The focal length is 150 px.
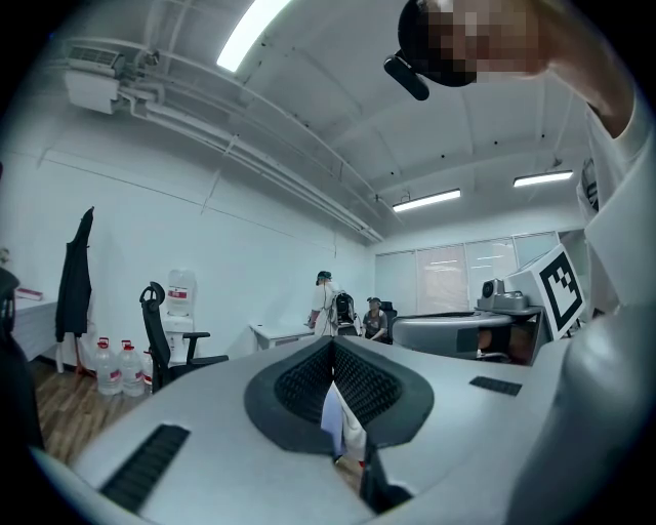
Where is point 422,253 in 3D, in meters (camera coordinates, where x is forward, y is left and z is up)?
(3.052, -2.044, 0.160)

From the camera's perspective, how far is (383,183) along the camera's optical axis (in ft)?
9.394

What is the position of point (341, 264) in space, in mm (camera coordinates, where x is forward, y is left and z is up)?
(3209, -280, -60)

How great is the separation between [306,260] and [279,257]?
0.517 m

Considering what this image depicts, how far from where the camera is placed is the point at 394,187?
2.725 m

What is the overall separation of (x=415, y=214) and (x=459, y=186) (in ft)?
3.820

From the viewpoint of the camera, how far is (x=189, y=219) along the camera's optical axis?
1.310 metres

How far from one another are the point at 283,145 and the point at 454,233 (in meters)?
3.610

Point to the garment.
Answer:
(337, 420)

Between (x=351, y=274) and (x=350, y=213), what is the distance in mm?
1366

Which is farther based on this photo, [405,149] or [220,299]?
[405,149]

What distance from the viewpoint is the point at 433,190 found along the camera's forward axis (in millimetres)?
2773

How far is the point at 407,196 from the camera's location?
309.0cm

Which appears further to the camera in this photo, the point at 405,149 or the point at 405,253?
the point at 405,253

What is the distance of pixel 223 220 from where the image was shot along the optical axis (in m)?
1.612

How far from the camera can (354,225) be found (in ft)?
9.827

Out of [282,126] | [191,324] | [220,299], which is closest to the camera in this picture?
[191,324]

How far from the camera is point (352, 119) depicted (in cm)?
164.4
